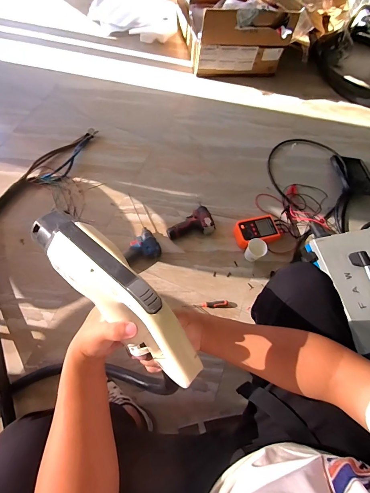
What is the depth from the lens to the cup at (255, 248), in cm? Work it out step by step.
Opposite edges: (255, 238), (255, 261)
Real span across the line of sight ≈ 9.0 cm
Apparent span = 261 − 238 = 23 px
Focal length ≈ 270 px
Depth = focal length × real span ÷ apparent span = 270 × 9.0 ÷ 23 = 105.7 cm
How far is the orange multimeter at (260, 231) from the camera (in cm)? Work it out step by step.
Opposite edges: (235, 239), (277, 227)
Real span across the line of sight ≈ 17.7 cm
Apparent span = √((277 − 235)² + (239 − 227)²) = 44 px
Depth = focal length × real span ÷ apparent span = 270 × 17.7 ÷ 44 = 108.6 cm
